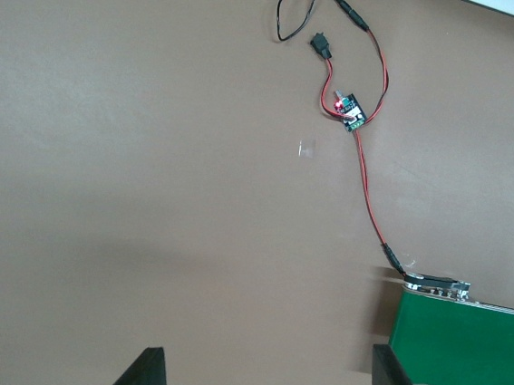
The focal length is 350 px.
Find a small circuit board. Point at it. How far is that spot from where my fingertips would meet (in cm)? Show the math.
Where the fingertips would meet: pixel (270, 354), depth ≈ 16.4 cm
Small circuit board: pixel (347, 104), depth ≈ 54.2 cm
Ahead = object depth − fingertip depth = 54.2 − 16.4 = 37.8 cm
Right of the fingertips ≈ 9.5 cm
Down from the fingertips ≈ -24.3 cm
Distance = √(ahead² + right² + down²) = √(37.8² + 9.5² + (-24.3)²) = 45.9 cm
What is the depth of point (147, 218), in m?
0.541
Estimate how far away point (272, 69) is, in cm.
53.2
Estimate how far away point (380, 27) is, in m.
0.539
